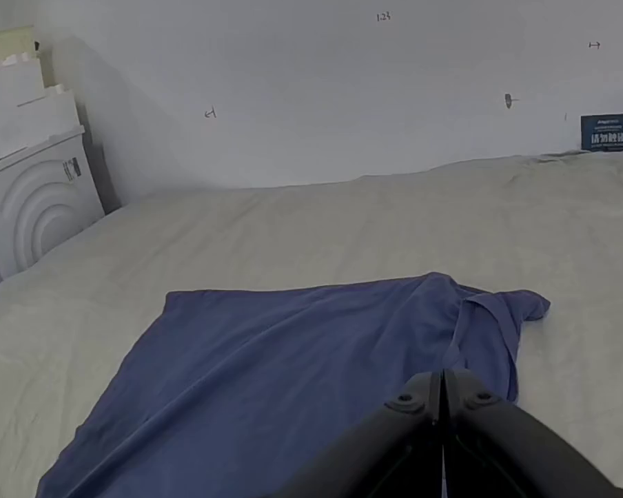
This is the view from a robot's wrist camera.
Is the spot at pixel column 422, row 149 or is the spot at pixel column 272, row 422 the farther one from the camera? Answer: spot at pixel column 422, row 149
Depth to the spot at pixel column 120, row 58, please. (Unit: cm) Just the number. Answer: 135.9
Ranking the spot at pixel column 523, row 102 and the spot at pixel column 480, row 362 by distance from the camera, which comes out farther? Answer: spot at pixel column 523, row 102
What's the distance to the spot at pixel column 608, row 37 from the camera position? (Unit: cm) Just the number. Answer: 75.9
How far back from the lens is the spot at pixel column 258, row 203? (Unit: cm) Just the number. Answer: 114.2
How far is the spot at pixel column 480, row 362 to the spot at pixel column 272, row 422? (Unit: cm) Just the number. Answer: 24.4
